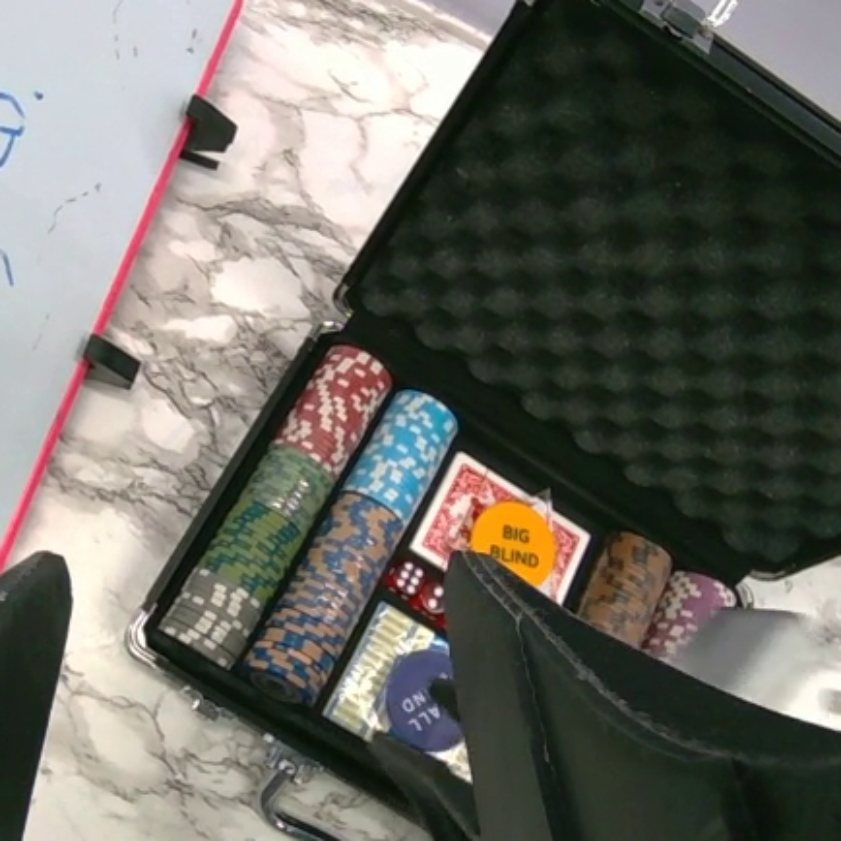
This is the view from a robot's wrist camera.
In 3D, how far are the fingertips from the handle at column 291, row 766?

I'd put it at 274 millimeters.

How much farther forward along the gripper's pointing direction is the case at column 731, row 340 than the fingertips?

Estimated 205 millimeters.

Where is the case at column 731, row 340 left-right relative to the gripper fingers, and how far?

Approximately 205 millimeters to the right.

